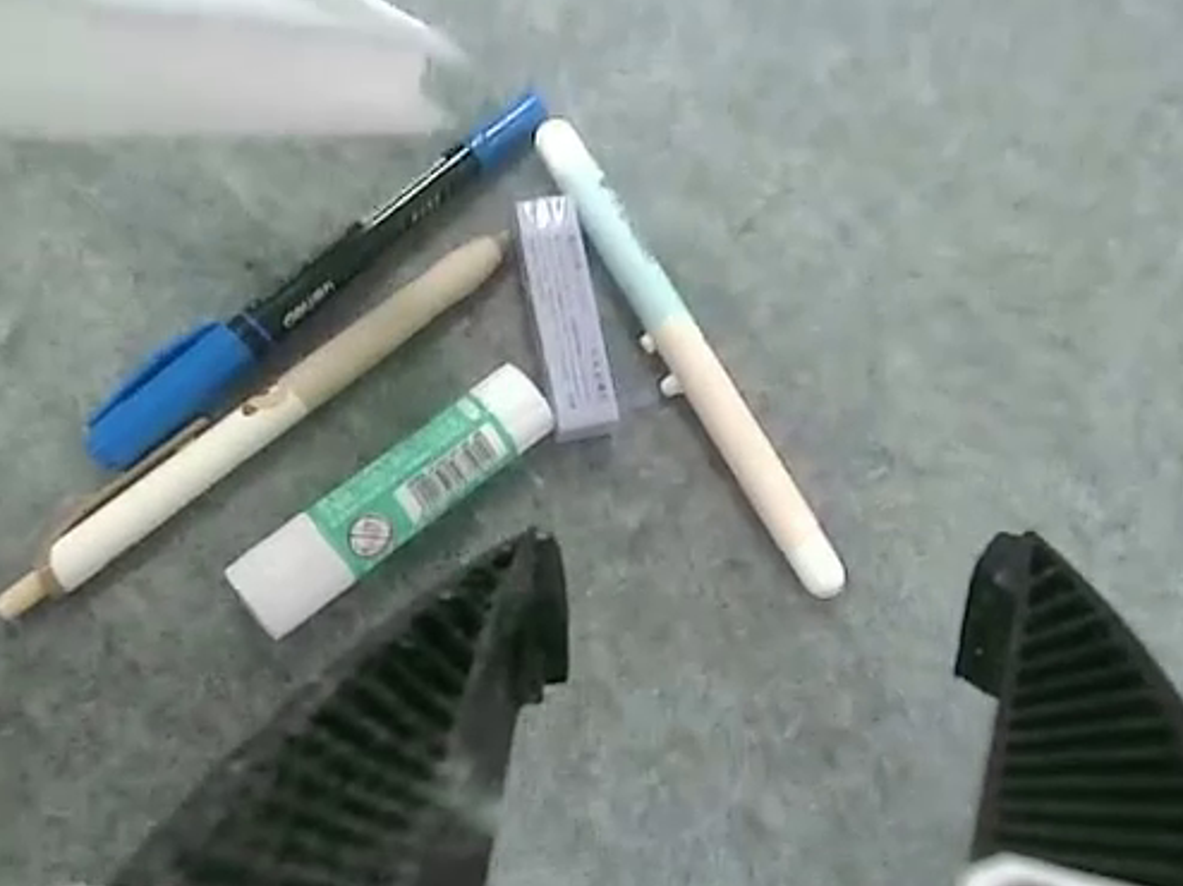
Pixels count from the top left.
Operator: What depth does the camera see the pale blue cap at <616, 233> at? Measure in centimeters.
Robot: 28.0
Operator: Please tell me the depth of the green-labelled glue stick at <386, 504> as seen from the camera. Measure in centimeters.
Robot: 24.9
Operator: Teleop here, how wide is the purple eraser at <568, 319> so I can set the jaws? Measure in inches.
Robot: 0.6
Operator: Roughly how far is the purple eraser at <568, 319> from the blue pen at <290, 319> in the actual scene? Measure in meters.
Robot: 0.067
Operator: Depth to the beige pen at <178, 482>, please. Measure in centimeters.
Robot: 24.6
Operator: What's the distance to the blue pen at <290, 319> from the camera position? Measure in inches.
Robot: 10.4
